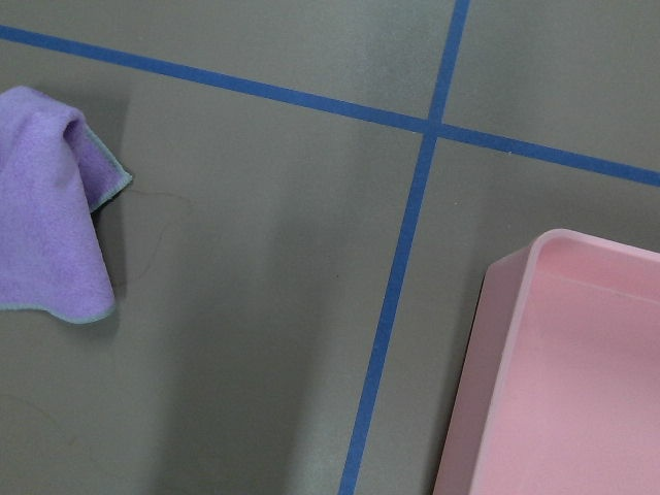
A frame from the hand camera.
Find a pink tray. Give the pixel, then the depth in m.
(557, 383), 0.317 m
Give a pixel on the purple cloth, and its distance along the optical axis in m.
(46, 237), 0.281 m
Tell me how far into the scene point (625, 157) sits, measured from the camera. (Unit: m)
Roughly 0.330 m.
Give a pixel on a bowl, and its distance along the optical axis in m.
Not visible.
